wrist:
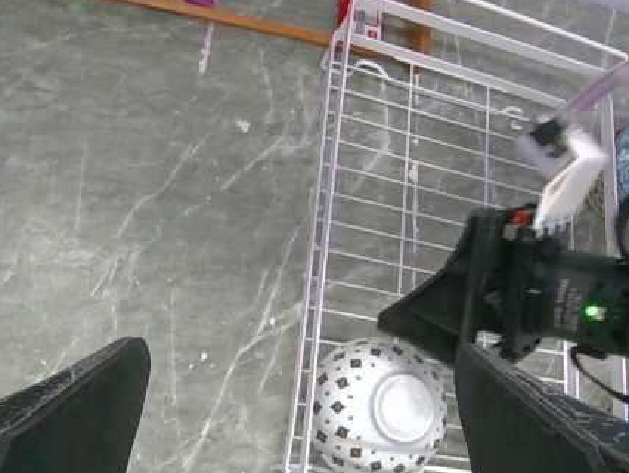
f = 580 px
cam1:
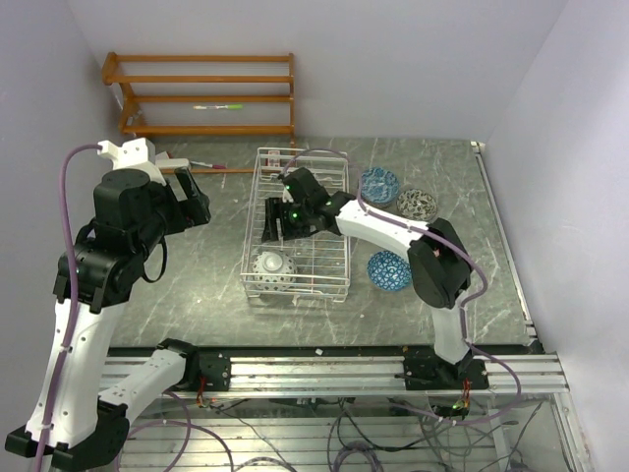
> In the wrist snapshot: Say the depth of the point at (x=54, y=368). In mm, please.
445 mm
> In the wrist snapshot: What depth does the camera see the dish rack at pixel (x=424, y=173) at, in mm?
601 mm
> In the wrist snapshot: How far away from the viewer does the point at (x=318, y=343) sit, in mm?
495 mm
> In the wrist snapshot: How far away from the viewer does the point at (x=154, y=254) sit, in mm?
496 mm
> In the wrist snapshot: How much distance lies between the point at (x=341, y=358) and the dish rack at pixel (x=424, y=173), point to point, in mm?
246 mm
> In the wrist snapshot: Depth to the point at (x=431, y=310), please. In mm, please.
382 mm
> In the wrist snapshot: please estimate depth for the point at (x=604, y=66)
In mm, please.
725 mm
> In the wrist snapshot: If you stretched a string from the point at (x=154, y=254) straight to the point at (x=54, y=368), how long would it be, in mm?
123 mm
